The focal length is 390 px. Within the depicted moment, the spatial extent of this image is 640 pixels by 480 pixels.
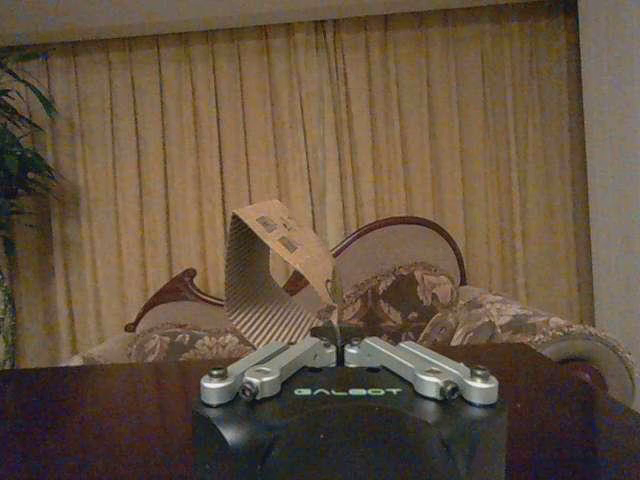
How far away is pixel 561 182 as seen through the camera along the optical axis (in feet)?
7.966

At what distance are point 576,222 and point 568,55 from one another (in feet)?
3.408

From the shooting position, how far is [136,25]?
7.553ft

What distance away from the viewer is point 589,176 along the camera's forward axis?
202.2 cm

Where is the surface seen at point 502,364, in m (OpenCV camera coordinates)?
(0.315, 0.205, 0.656)

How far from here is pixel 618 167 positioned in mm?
1805

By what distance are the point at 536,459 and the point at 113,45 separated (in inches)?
116.67

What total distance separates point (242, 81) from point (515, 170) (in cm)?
180.3

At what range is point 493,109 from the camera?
2.433 meters

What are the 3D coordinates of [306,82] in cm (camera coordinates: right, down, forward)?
(-5.7, -100.6, 244.5)

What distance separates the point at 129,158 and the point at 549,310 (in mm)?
2831

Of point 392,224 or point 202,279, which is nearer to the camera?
point 392,224

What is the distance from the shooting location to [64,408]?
23.22 inches

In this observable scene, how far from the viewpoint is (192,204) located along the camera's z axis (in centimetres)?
249.3

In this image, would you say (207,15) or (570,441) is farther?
(207,15)

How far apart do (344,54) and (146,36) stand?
49.67 inches

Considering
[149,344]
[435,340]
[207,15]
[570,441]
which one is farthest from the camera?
[207,15]

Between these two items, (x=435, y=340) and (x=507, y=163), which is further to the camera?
(x=507, y=163)

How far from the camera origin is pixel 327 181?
2449 mm

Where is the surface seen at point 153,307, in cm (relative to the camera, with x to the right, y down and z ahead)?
(-81.7, 32.7, 196.6)

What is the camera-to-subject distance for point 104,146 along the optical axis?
2.495 meters

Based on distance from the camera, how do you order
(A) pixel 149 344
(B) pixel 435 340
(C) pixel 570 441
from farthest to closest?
(A) pixel 149 344
(B) pixel 435 340
(C) pixel 570 441

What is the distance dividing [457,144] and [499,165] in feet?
0.965
